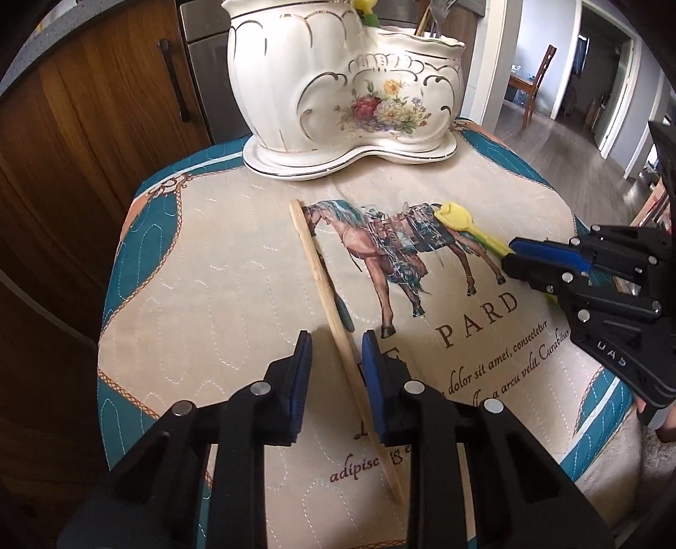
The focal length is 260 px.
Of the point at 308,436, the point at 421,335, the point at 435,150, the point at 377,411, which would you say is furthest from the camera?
the point at 435,150

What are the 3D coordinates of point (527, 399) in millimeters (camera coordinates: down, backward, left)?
(68, -104, -108)

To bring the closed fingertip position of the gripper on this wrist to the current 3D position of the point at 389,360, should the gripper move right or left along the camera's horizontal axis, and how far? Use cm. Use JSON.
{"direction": "right", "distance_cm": 2.2}

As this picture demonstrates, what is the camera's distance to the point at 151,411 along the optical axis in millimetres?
103

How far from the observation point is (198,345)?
0.417ft

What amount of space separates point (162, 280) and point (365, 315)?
0.442ft

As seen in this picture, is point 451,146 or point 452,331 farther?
point 451,146

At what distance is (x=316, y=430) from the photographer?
10.5 centimetres

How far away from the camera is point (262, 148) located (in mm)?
174

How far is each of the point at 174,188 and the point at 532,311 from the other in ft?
0.976

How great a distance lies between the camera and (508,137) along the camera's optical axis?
1.353 m

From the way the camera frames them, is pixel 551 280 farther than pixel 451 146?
No

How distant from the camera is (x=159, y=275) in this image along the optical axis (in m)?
0.151

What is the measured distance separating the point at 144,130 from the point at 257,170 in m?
0.287

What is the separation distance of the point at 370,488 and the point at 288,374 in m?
0.070

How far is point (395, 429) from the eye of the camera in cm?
6.6

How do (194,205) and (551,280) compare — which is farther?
(194,205)

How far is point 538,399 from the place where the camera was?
10.2 cm

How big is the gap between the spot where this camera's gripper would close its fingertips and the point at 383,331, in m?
0.026

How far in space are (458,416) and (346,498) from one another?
2.68 inches

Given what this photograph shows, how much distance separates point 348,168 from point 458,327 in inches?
5.86

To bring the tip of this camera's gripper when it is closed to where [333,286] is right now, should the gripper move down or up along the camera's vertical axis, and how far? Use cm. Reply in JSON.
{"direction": "up", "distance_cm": 3.0}

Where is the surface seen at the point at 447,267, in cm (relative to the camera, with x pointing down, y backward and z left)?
(-0.6, -15.1, -7.0)

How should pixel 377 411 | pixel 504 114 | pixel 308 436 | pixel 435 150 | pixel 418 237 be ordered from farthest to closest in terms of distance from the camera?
pixel 504 114 > pixel 435 150 > pixel 418 237 > pixel 308 436 > pixel 377 411

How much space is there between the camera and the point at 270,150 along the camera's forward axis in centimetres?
16.9

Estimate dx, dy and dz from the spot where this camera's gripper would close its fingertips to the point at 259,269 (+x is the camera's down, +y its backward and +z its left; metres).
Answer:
(-0.040, -0.023, 0.045)

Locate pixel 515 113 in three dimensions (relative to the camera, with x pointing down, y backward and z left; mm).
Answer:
(-1619, -1716, -1785)
